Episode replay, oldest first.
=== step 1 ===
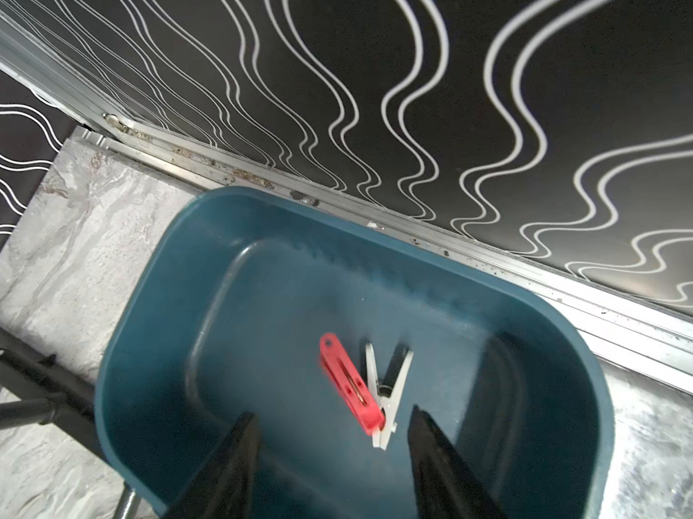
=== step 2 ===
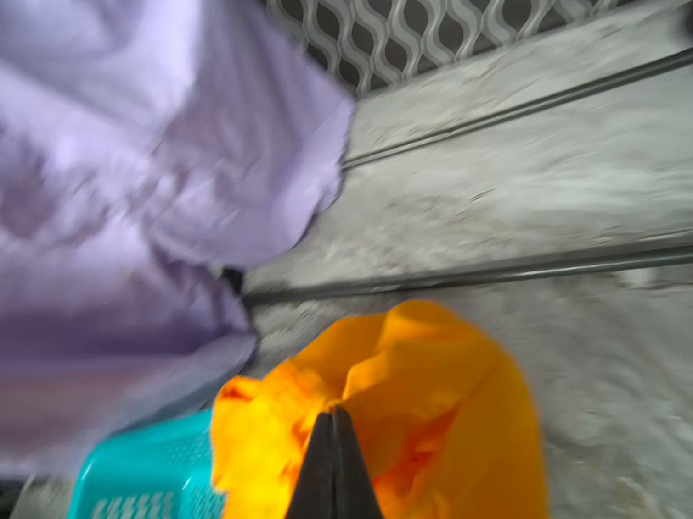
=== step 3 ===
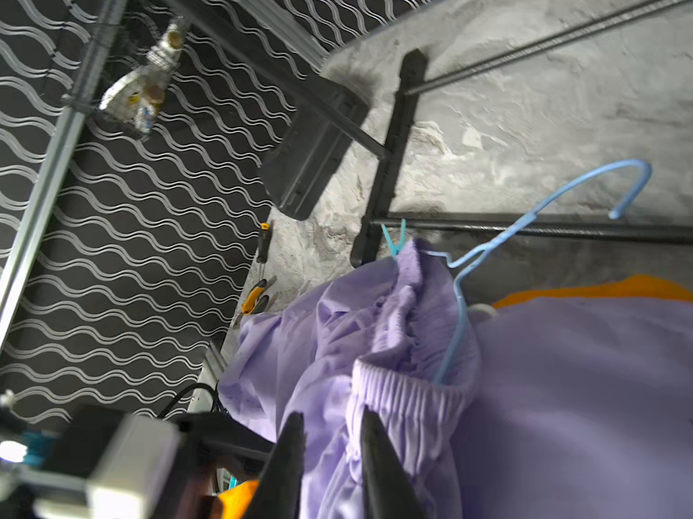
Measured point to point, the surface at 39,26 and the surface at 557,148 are 776 mm apart.
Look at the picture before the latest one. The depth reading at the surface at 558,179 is 322 mm.
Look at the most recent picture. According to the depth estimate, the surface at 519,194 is 321 mm from the camera.
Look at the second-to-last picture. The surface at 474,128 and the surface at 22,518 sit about 838 mm from each other.
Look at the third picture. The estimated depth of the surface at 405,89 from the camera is 467 mm.
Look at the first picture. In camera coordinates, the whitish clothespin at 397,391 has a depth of 198 mm.
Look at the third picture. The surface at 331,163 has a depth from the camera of 575 mm.
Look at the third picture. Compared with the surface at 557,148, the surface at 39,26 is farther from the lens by 178 mm.
